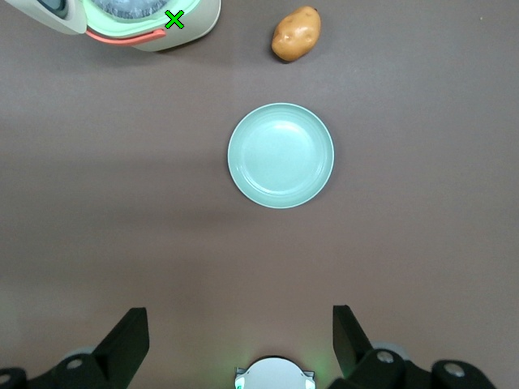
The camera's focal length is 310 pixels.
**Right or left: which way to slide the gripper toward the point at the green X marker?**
Left, no doubt.

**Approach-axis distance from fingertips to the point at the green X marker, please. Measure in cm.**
Something like 30.7 centimeters.

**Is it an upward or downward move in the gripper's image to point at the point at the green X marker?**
Up in the wrist-cam view.

